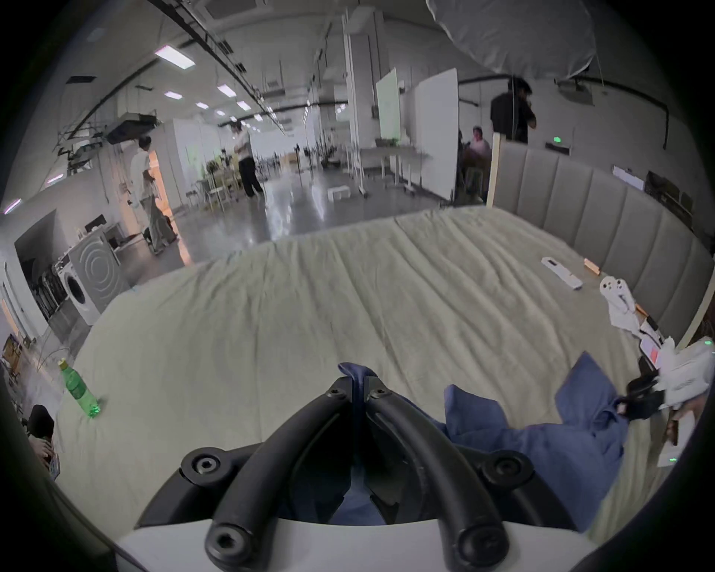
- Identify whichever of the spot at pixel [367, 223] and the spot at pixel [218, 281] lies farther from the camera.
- The spot at pixel [367, 223]
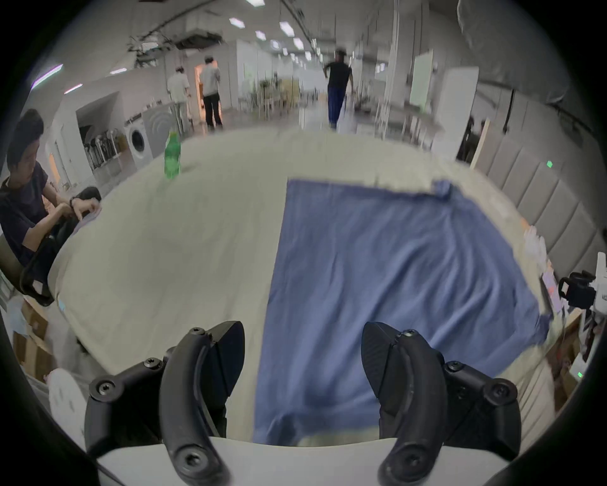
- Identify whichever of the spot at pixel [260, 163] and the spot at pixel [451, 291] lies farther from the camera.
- The spot at pixel [260, 163]
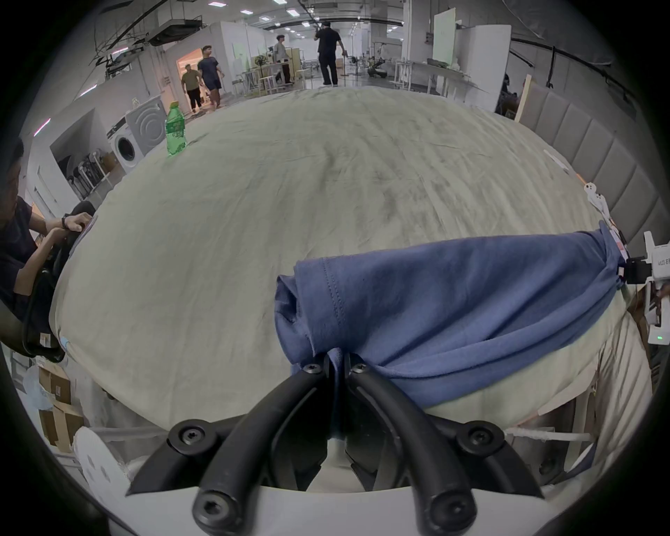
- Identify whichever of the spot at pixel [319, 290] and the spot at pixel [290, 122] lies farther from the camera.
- The spot at pixel [290, 122]
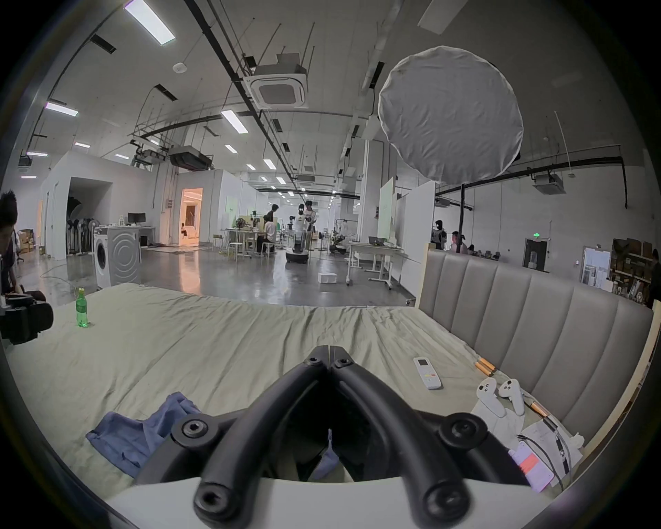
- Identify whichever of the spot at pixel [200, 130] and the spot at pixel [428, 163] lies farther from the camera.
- The spot at pixel [200, 130]
